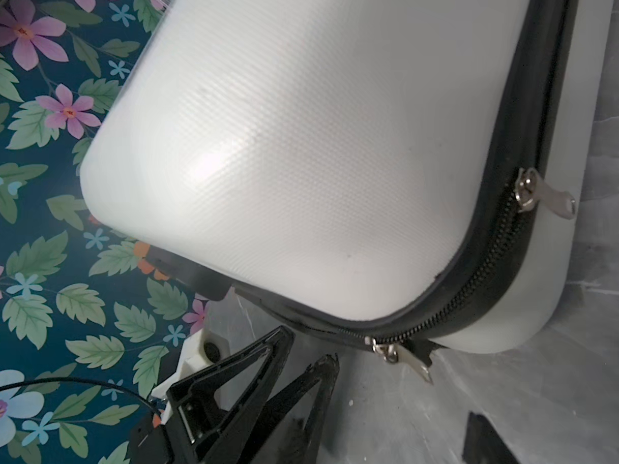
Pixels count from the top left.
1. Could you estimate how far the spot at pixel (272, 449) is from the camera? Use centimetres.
7.7
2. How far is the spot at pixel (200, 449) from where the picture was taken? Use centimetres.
19.8
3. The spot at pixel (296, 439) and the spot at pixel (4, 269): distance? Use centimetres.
61.1
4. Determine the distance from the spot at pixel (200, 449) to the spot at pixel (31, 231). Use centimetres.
50.0
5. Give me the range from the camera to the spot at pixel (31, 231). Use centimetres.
56.8
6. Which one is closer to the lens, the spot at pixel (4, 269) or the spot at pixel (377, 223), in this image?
spot at pixel (377, 223)
